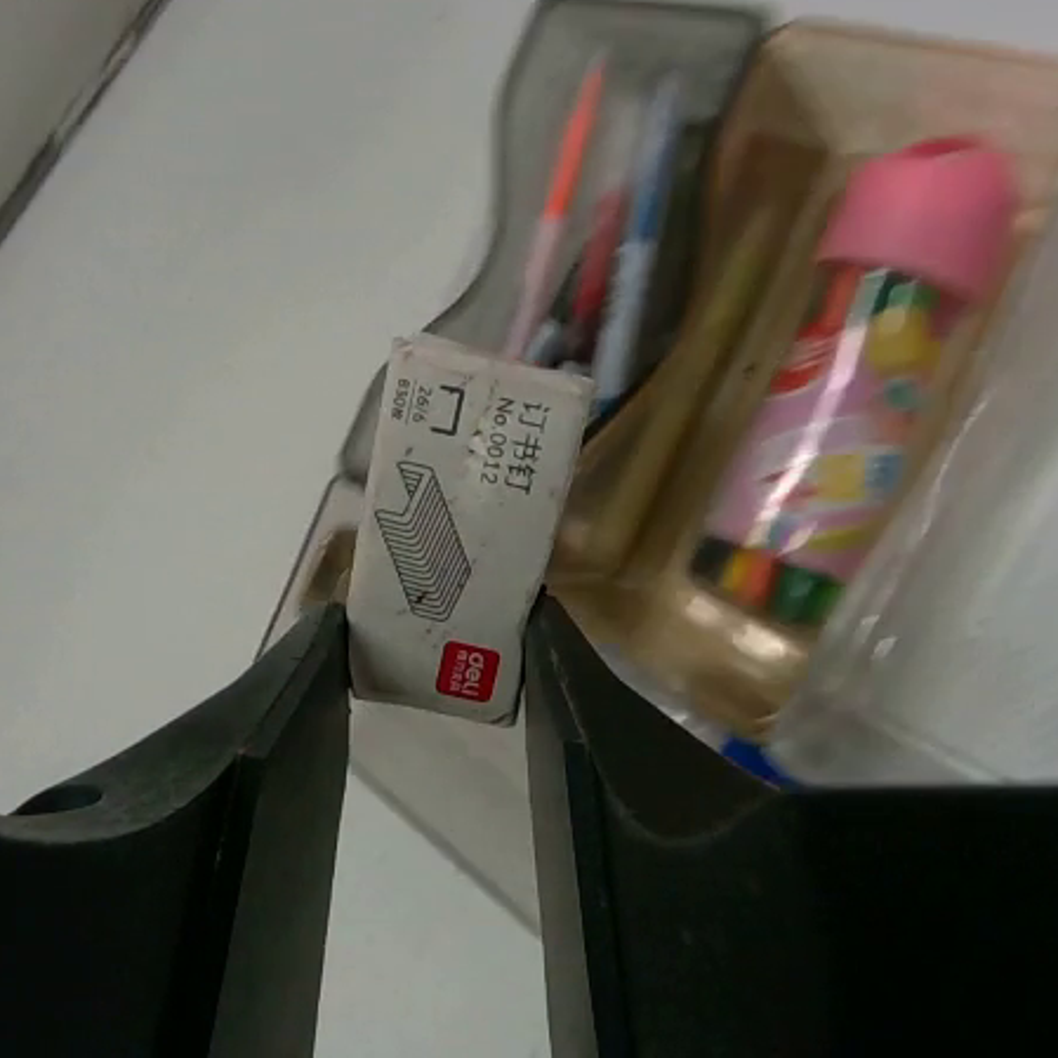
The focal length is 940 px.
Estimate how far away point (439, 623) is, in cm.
13.2
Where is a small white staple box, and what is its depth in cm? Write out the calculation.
Location: (458, 517)
Edges: (411, 704), (495, 356)
Size in the image = sqrt((495 - 411)^2 + (704 - 356)^2) = 358 px
Real size: about 5.1 cm
Distance from the camera = focal length * real size / size in the image = 940 * 5.1 / 358 = 13.4 cm
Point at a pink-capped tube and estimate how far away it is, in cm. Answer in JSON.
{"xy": [875, 352], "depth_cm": 21.8}
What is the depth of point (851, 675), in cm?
25.6
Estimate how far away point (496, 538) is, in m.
0.129
